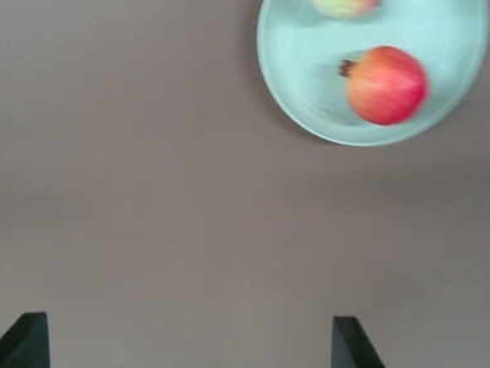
If the arm reached for the image centre instead of the mint green plate @ (432, 15), which way would it need to shift to reach the mint green plate @ (432, 15), left or right? Answer in JSON.
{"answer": "right"}
Before grasping, the arm should get the mint green plate @ (432, 15) into the image centre. Should the camera yaw left or right? Answer in JSON.
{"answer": "right"}
